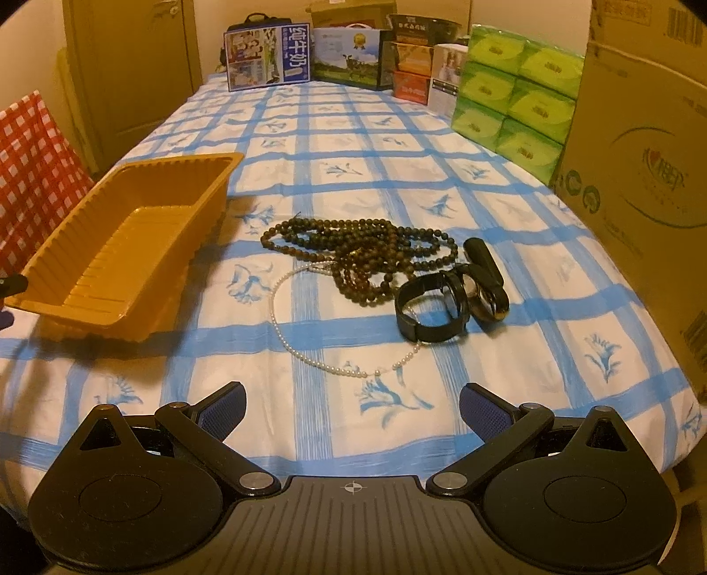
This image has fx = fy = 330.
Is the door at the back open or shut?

It looks shut.

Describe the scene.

A gripper with two dark fingers faces a table covered with a cloth. On the table are an orange-yellow tray, strands of brown beads, a thin string of pale beads and some dark, shiny curved items. Various boxes and green packs stand toward the back and right, and there is a door in the background.

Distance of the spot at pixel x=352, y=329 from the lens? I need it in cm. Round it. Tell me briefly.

Roughly 27cm.

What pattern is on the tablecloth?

It has blue crossing stripes with blue plant-like motifs on white.

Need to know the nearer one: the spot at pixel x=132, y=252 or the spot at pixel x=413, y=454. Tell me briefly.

Closer: the spot at pixel x=413, y=454

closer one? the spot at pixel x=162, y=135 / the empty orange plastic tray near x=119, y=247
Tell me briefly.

Going with the empty orange plastic tray near x=119, y=247.

